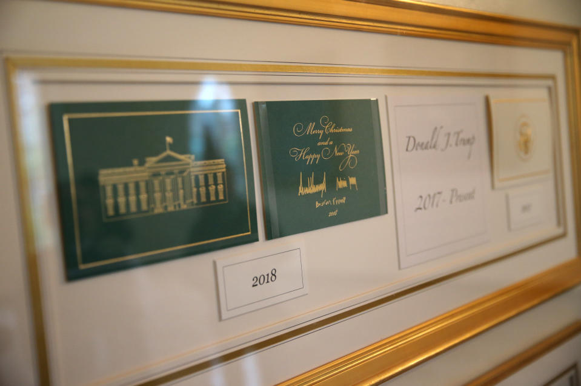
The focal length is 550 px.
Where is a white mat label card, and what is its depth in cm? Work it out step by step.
Location: (438, 175)
Edge pixels: (437, 97), (438, 256)
Span in pixels = √((438 − 437)² + (256 − 97)²) = 159 px
True span ≈ 20.4 cm
Distance from the camera = focal length × true span ÷ span in pixels = 550 × 20.4 ÷ 159 = 70.6 cm
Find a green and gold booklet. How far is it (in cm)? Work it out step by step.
Location: (151, 181)
Edge pixels: (59, 194), (251, 166)
Span in pixels = √((251 − 59)² + (194 − 166)²) = 194 px
True span ≈ 18.0 cm
Distance from the camera = focal length × true span ÷ span in pixels = 550 × 18.0 ÷ 194 = 51.0 cm
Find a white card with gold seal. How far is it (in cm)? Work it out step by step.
Location: (520, 137)
Edge pixels: (519, 184), (521, 91)
Span in pixels = √((521 − 519)² + (184 − 91)²) = 93 px
True span ≈ 13.7 cm
Distance from the camera = focal length × true span ÷ span in pixels = 550 × 13.7 ÷ 93 = 81.0 cm
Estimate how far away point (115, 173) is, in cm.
49.0
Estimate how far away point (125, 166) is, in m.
0.494
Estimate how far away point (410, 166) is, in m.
0.675
